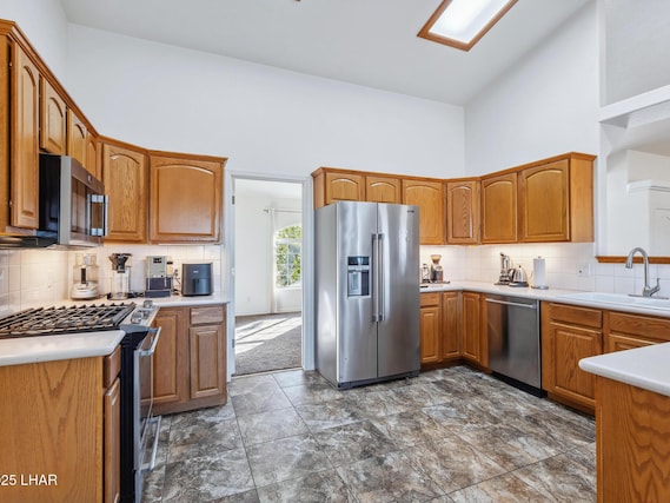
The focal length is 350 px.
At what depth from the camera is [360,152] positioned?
409 centimetres

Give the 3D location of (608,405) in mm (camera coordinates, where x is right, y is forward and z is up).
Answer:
(841, 1027, -475)

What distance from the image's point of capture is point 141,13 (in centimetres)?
301

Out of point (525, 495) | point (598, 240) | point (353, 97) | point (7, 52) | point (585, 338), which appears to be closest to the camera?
point (7, 52)

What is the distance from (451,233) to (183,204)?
9.59 feet

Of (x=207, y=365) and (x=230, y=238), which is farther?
(x=230, y=238)

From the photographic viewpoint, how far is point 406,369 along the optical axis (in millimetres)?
3409

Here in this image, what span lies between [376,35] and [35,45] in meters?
2.68

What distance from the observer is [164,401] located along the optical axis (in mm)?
2700

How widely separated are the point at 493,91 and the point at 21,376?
4.86m

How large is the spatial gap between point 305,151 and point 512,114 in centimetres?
242

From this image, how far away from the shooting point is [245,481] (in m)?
1.94

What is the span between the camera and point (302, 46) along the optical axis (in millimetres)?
3436

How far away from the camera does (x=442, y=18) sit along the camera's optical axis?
3.17 m

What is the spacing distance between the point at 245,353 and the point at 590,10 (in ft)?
16.7

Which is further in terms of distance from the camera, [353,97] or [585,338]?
[353,97]

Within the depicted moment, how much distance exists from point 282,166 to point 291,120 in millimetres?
525

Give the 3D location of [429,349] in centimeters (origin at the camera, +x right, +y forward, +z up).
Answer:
(100, 362, -104)

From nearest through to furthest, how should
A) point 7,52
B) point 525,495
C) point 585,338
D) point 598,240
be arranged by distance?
point 7,52 → point 525,495 → point 585,338 → point 598,240

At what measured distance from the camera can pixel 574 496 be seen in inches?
67.4

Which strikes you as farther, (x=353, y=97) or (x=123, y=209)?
(x=353, y=97)

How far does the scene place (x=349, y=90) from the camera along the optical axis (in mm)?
4056

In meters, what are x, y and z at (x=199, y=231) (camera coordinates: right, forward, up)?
(-1.20, 3.14, 0.18)
